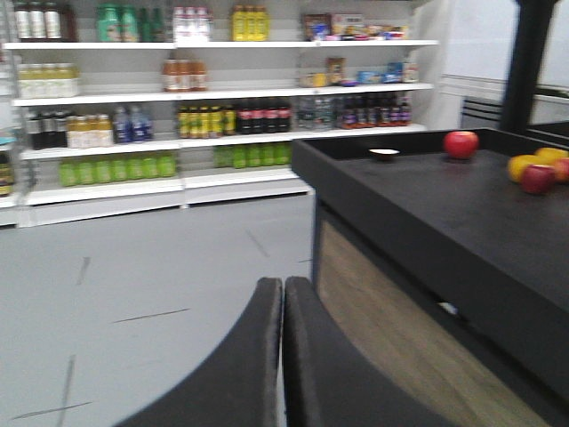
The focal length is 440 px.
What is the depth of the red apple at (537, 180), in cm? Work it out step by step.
Actual size ≈ 6.8 cm
Edge pixels: (537, 165), (537, 193)
Apparent size = 193 - 165 = 28 px
Depth = focal length × actual size / apparent size = 440 × 6.8 / 28 = 106.9 cm
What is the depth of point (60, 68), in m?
2.50
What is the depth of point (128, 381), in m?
1.42
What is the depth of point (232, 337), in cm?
8.6
